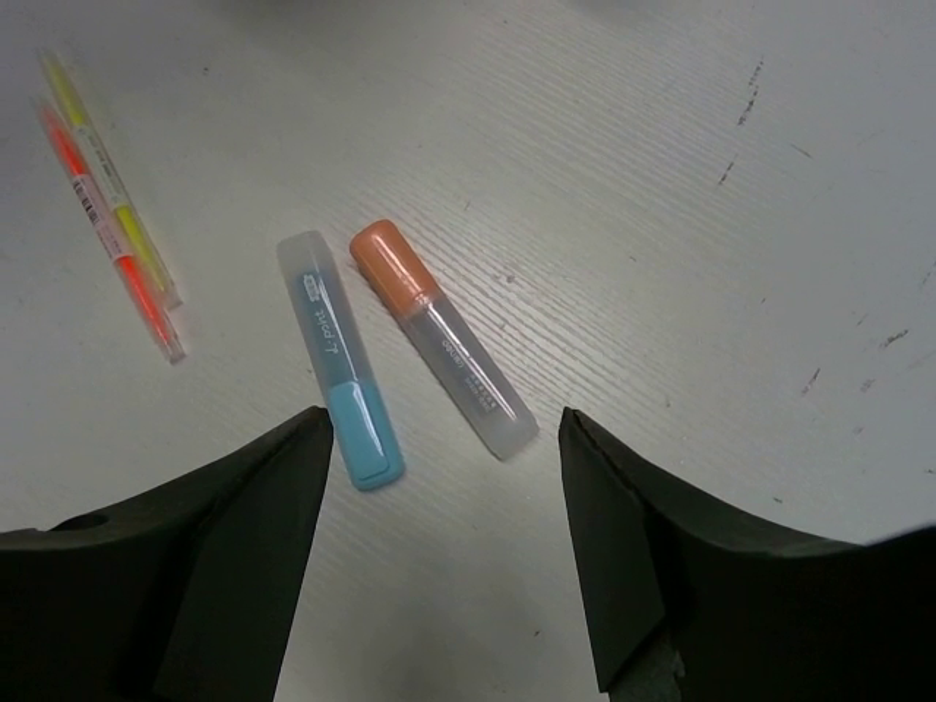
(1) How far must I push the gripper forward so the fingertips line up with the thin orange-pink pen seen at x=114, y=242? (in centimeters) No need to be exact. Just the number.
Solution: 13
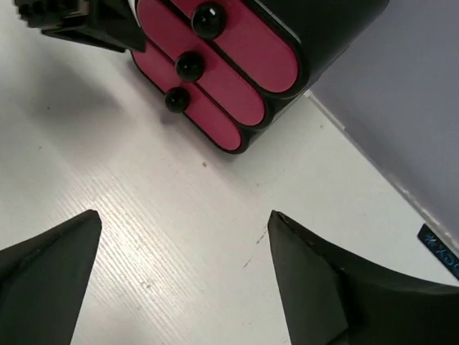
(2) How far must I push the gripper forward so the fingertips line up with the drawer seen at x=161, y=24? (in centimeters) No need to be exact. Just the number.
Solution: 25
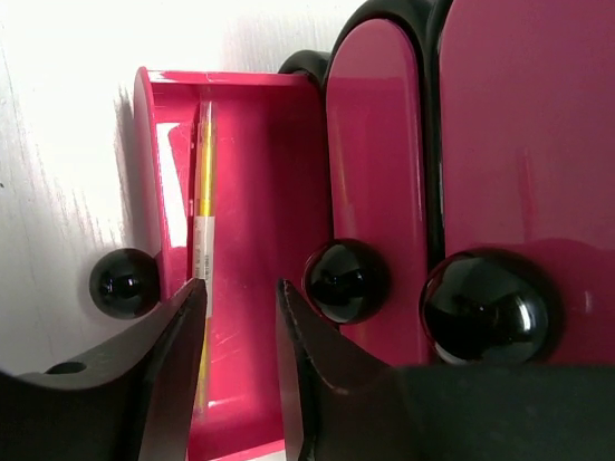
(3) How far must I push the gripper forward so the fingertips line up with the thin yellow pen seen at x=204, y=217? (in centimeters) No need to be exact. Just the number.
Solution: 6
